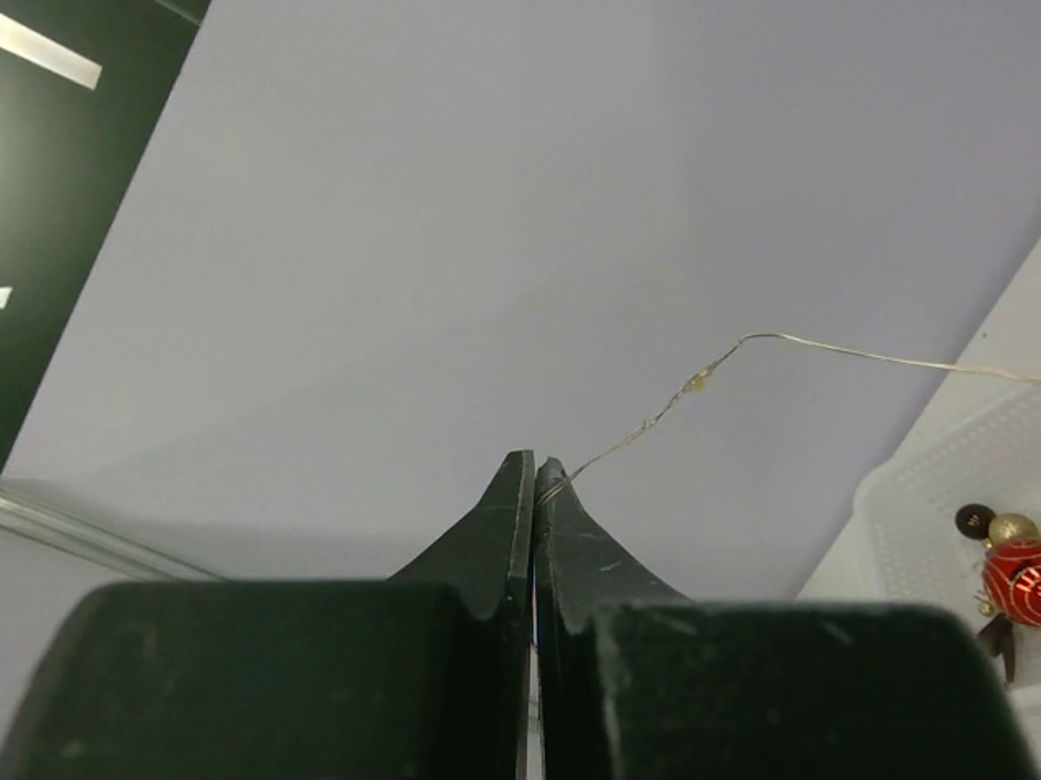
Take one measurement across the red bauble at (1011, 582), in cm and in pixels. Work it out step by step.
Real size ≈ 6.5 cm
Edge pixels: (1011, 541), (1011, 619)
Apparent size = 619 − 541 = 78 px
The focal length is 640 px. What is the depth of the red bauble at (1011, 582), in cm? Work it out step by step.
Distance = focal length × real size ÷ apparent size = 640 × 6.5 ÷ 78 = 53.3 cm
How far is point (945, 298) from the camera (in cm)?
78.0
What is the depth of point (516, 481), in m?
0.125
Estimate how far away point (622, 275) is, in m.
0.734
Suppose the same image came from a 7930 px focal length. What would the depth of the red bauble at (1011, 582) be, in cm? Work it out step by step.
Distance = focal length × real size ÷ apparent size = 7930 × 6.5 ÷ 78 = 660.8 cm
